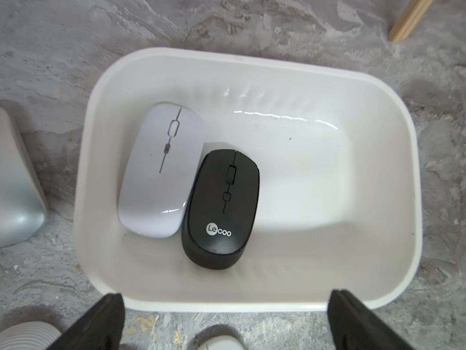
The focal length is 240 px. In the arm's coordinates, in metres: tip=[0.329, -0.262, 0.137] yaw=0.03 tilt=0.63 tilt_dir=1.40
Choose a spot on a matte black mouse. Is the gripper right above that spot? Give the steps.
Matte black mouse: at (221, 209)
Where the gripper would land: (210, 252)
Gap right in the picture ≈ 0.009 m
Gap up in the picture ≈ 0.031 m
Picture right, in the arm's axes = (cos(yaw), sin(yaw)) = (cos(0.03), sin(0.03)) = (1.000, 0.030)
Picture up, in the arm's axes = (-sin(yaw), cos(yaw)) = (-0.030, 1.000)
Move = gap right × picture right + gap up × picture up = 0.009 × (1.000, 0.030) + 0.031 × (-0.030, 1.000) = (0.008, 0.031) m
Target = tip + move = (0.329, -0.262) + (0.008, 0.031) = (0.337, -0.231) m
Distance to move = √(0.008² + 0.031²) = 0.032 m
Lined up (within 0.02 m)? 0.032 ≥ 0.02, so no
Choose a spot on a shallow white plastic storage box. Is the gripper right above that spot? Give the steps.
Shallow white plastic storage box: at (379, 206)
Where the gripper would land: (210, 252)
Gap right in the picture ≈ 0.148 m
Gap up in the picture ≈ 0.032 m
Picture right, in the arm's axes = (cos(yaw), sin(yaw)) = (cos(0.03), sin(0.03)) = (1.000, 0.030)
Picture up, in the arm's axes = (-sin(yaw), cos(yaw)) = (-0.030, 1.000)
Move = gap right × picture right + gap up × picture up = 0.148 × (1.000, 0.030) + 0.032 × (-0.030, 1.000) = (0.147, 0.036) m
Target = tip + move = (0.329, -0.262) + (0.147, 0.036) = (0.476, -0.226) m
Distance to move = √(0.147² + 0.036²) = 0.151 m
Lined up (within 0.02 m)? 0.151 ≥ 0.02, so no
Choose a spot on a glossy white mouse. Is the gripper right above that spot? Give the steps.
Glossy white mouse: at (160, 169)
Where the gripper would land: (210, 252)
Gap right in the picture ≈ -0.040 m
Gap up in the picture ≈ 0.061 m
Picture right, in the arm's axes = (cos(yaw), sin(yaw)) = (cos(0.03), sin(0.03)) = (1.000, 0.030)
Picture up, in the arm's axes = (-sin(yaw), cos(yaw)) = (-0.030, 1.000)
Move = gap right × picture right + gap up × picture up = -0.040 × (1.000, 0.030) + 0.061 × (-0.030, 1.000) = (-0.042, 0.060) m
Target = tip + move = (0.329, -0.262) + (-0.042, 0.060) = (0.287, -0.202) m
Distance to move = √((-0.042)² + 0.060²) = 0.073 m
Lined up (within 0.02 m)? 0.073 ≥ 0.02, so no
